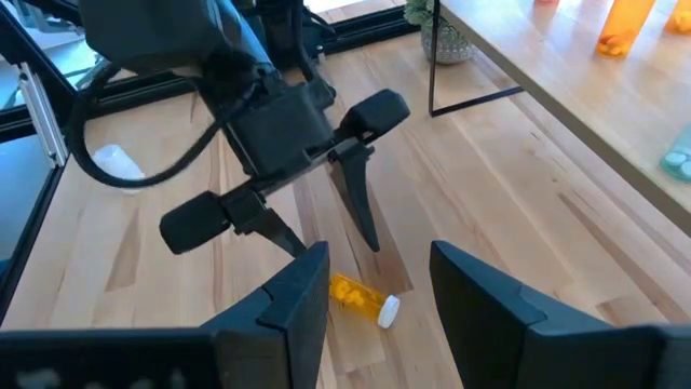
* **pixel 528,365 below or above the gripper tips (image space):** Below
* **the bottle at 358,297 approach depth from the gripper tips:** 16.2 cm
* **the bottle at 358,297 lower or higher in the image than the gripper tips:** Lower
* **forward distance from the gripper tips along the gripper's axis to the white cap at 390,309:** 14.7 cm
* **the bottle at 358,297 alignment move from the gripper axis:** Left 0.5 cm; down 13.9 cm
